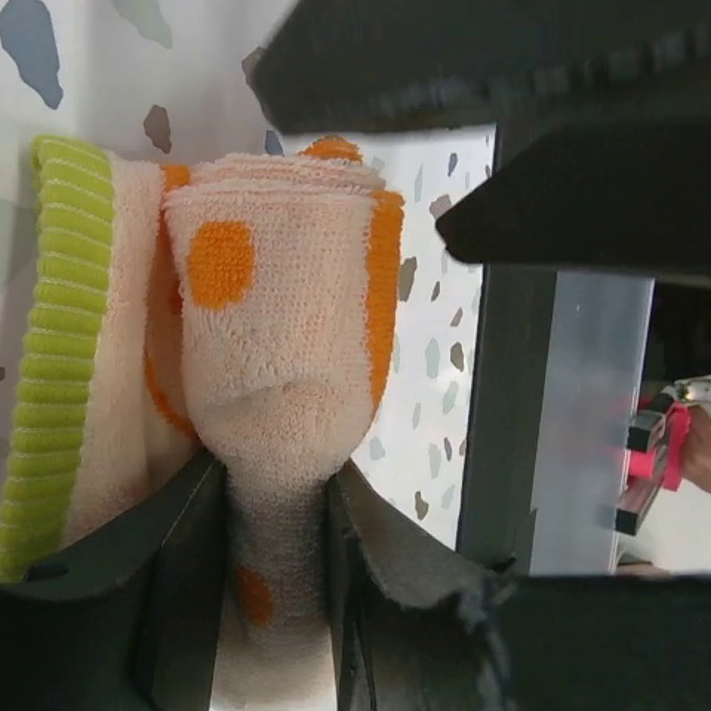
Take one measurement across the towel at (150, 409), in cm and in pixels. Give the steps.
True size: about 6.5 cm
Opposite edges: (18, 396), (364, 431)
Apparent size = sqrt((364 - 18)^2 + (431 - 396)^2) = 348 px
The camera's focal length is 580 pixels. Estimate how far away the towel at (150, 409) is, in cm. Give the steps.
Distance from the camera = focal length * true size / apparent size = 580 * 6.5 / 348 = 10.8 cm
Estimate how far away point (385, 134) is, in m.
0.07
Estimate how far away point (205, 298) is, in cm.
10.8
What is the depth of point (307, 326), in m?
0.11
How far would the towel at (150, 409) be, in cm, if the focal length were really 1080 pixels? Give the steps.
Distance from the camera = focal length * true size / apparent size = 1080 * 6.5 / 348 = 20.2 cm
